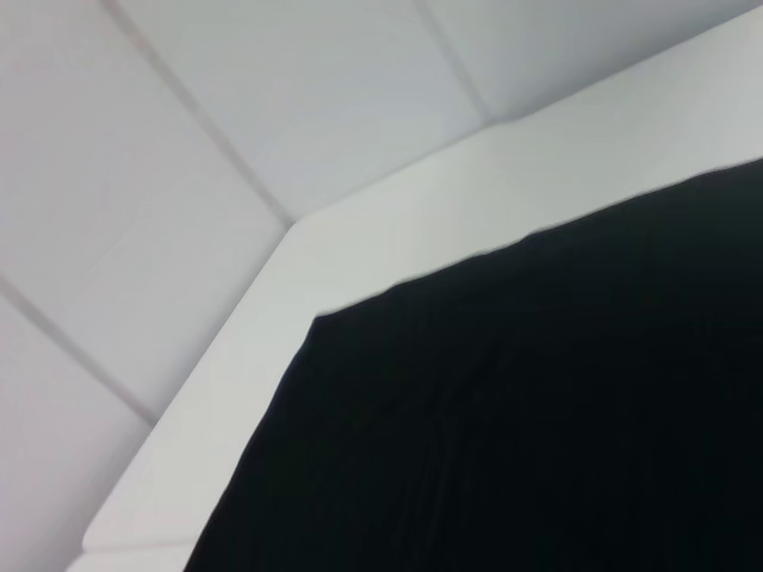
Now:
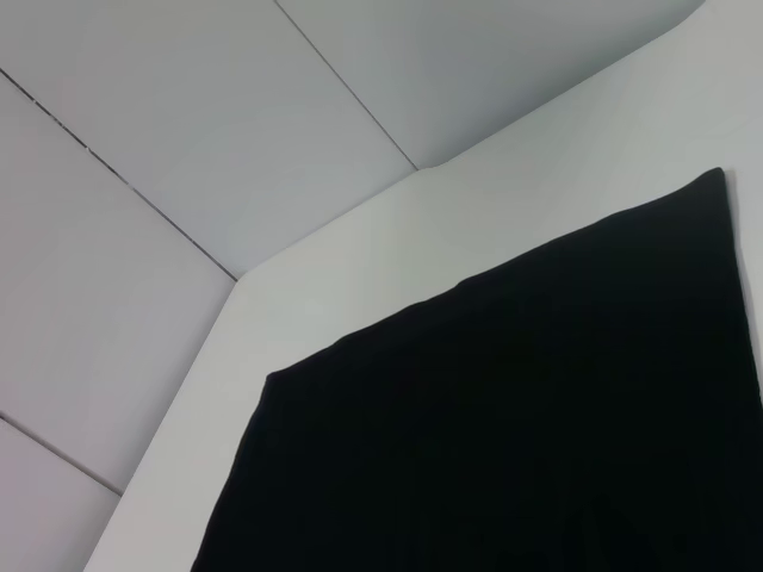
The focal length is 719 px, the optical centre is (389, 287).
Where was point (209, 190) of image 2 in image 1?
[273, 129]
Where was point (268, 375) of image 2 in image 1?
[316, 318]
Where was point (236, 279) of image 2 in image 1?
[290, 224]
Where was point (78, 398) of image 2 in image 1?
[124, 321]
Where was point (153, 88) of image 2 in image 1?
[230, 15]
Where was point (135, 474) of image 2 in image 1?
[172, 403]
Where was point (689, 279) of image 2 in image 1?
out of view
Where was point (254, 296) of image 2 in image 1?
[307, 242]
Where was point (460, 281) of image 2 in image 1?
[529, 234]
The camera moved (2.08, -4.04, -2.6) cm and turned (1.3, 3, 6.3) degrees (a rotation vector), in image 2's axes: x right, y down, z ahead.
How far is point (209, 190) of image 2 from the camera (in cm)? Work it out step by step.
In image 1: (273, 129)
Lens distortion: small
Without the rotation = (273, 129) rotated by (-1.3, -3, -6.3) degrees = (219, 160)
Parallax in y = 160 - 190 = -30 px
Pixels from centre = 160 - 287 = -127 px
Depth = (focal length × move down - pixels from centre × move ahead) / parallax = (719 × (-4.04) - (-127) × (-2.6)) / (-30) = (-2904.76 - 330.2) / (-30) = -3234.96 / (-30) = 107.8 cm
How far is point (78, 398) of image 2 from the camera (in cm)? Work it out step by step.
In image 1: (124, 321)
Lens distortion: small
Without the rotation = (124, 321) rotated by (-1.3, -3, -6.3) degrees = (86, 370)
Parallax in y = 370 - 398 = -28 px
Pixels from centre = 370 - 287 = 83 px
Depth = (focal length × move down - pixels from centre × move ahead) / parallax = (719 × (-4.04) - 83 × (-2.6)) / (-28) = (-2904.76 - (-215.8)) / (-28) = -2688.96 / (-28) = 96.0 cm
